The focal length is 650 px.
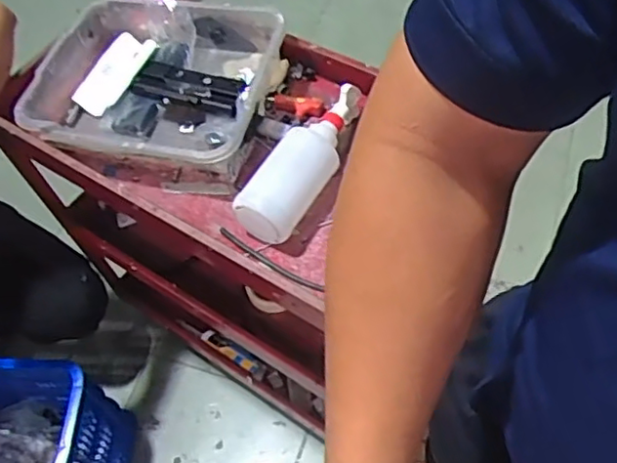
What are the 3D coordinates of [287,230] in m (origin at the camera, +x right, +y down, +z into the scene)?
(-0.026, -0.002, 0.787)

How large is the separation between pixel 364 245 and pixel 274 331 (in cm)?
69.4

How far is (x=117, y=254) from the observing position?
45.06 inches

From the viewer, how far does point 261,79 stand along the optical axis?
0.94 metres

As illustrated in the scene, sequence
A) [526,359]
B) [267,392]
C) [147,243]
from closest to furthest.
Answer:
[526,359] < [147,243] < [267,392]

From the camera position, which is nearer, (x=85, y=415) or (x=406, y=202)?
(x=406, y=202)

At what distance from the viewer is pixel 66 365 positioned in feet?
3.78

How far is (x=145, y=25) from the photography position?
3.262 ft

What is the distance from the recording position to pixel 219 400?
54.51 inches

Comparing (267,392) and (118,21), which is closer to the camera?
(118,21)

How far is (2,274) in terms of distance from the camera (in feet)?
4.15

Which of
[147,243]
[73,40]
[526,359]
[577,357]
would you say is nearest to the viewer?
[577,357]

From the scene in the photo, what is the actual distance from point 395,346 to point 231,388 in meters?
1.11

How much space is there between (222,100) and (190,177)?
0.388 feet

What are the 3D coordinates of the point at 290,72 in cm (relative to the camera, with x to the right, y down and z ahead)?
(-2.7, -23.6, 95.7)

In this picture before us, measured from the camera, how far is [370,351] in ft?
1.11

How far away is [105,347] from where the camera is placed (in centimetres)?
147.6

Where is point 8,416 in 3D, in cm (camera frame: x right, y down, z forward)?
(-59.3, 36.6, 128.8)

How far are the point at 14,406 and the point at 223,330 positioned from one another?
539 millimetres

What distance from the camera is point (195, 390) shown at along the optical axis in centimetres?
139.7

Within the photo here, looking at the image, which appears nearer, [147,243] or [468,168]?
[468,168]

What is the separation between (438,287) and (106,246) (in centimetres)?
91.9
